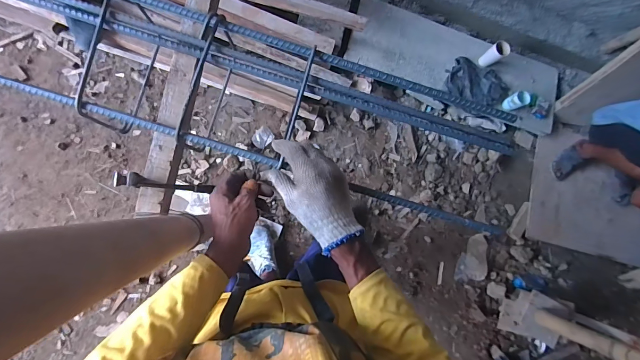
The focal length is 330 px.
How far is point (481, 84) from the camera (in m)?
1.580
